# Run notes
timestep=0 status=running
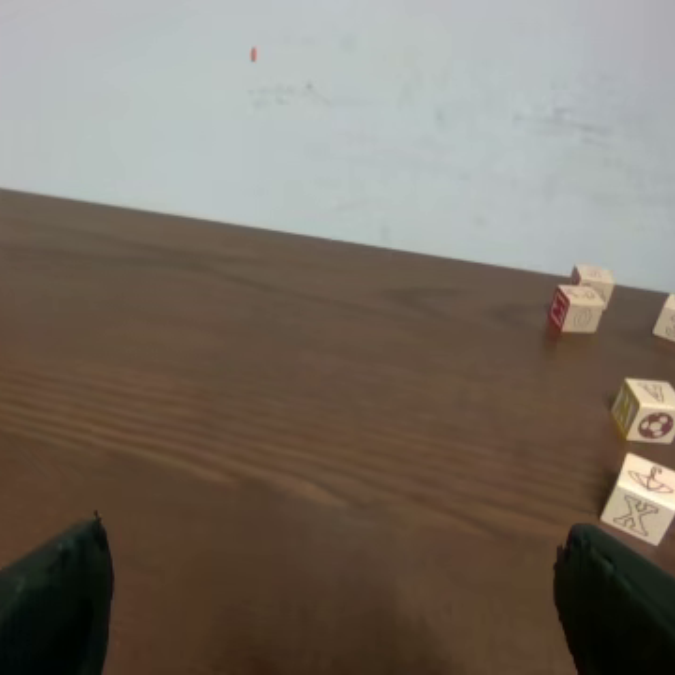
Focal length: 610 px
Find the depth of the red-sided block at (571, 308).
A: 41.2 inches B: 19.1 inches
B
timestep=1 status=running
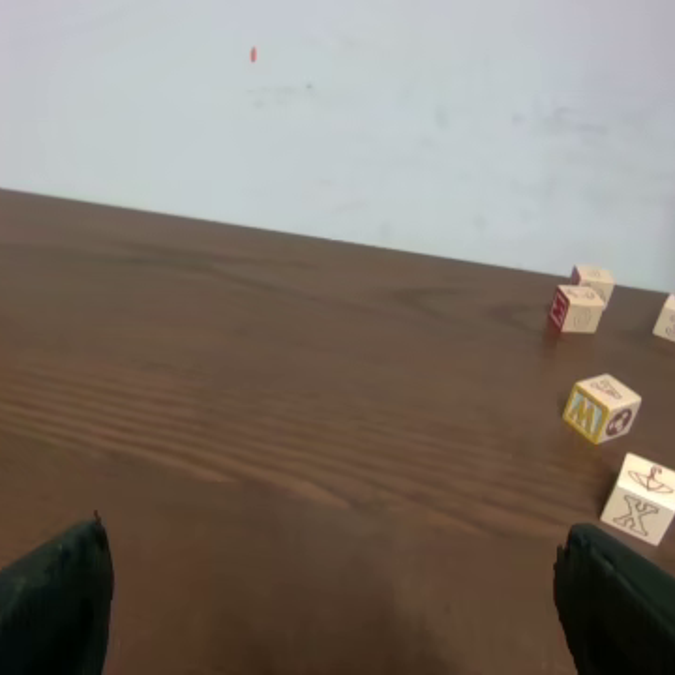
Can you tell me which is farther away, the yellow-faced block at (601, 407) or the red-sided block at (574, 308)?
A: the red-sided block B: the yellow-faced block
A
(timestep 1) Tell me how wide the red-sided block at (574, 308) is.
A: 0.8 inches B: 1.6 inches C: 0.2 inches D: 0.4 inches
B
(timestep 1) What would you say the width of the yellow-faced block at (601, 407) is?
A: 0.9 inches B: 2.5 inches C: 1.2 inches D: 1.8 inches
D
